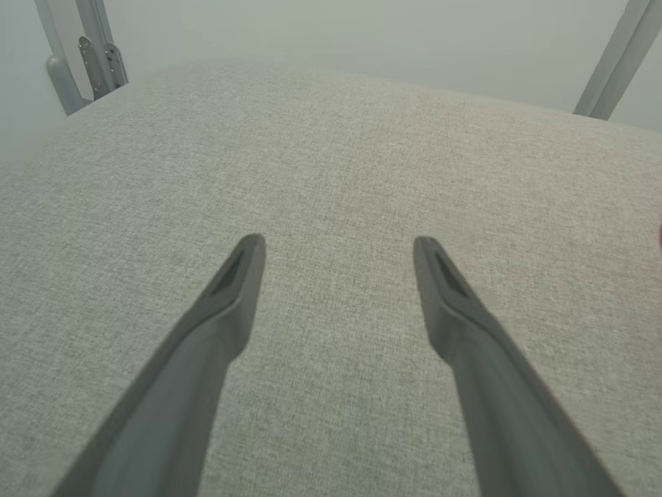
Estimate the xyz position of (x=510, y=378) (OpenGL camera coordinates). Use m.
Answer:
(0.031, -0.023, -0.066)

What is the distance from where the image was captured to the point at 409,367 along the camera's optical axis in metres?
0.171

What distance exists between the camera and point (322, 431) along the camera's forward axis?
15.5cm

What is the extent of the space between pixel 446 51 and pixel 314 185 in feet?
1.820

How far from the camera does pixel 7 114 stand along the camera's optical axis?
61.4cm

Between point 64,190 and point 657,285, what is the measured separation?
1.205 ft

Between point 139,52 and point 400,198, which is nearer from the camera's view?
point 400,198

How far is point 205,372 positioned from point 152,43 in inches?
35.59

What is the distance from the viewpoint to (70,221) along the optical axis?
0.218 m

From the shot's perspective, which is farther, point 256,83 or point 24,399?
point 256,83

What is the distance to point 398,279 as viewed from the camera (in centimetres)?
20.1

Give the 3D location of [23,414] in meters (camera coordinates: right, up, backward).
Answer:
(-0.128, -0.070, -0.152)

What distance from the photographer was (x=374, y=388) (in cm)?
16.5

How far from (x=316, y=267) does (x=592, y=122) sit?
0.366 metres

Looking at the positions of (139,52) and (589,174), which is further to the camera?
(139,52)

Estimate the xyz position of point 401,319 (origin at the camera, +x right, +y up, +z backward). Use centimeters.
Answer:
(3.5, -3.5, -18.6)

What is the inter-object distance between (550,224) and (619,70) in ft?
1.954

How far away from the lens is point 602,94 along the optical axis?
64.4 cm

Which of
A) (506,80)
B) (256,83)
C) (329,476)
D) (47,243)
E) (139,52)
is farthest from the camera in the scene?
(139,52)

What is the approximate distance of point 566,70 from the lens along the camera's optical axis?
0.628m

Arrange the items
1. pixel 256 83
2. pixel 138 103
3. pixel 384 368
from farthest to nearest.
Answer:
pixel 256 83 → pixel 138 103 → pixel 384 368

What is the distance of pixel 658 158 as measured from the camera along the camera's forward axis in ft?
1.044

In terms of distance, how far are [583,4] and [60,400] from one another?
0.796 m
